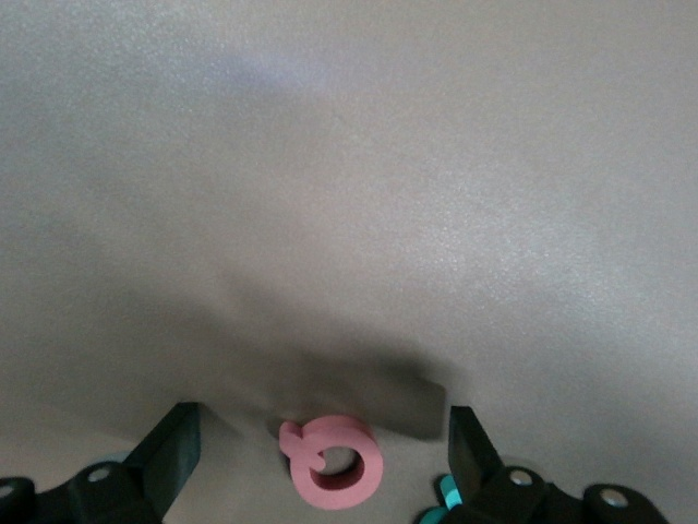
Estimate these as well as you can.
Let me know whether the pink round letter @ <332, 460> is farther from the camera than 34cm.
no
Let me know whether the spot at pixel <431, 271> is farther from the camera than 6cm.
yes
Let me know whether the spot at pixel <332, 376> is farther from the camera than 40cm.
no
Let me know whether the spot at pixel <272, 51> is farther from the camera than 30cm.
no
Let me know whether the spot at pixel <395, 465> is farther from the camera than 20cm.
no
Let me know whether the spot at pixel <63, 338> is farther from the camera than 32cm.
no
